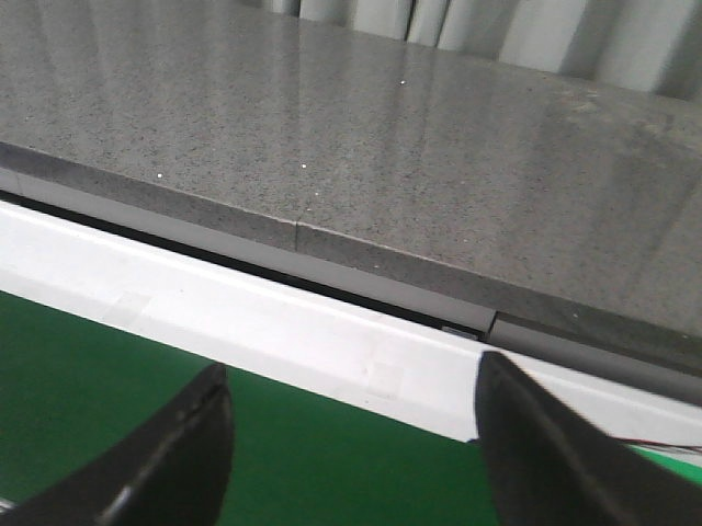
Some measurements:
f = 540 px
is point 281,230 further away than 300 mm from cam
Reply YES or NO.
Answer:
YES
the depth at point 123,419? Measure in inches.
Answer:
From the lens, point 123,419 is about 15.6 in away.
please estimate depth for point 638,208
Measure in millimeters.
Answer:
Point 638,208 lies at roughly 657 mm from the camera.
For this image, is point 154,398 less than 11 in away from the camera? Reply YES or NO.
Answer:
NO
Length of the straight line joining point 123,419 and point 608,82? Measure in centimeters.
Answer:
Going straight from point 123,419 to point 608,82 covers 100.3 cm.
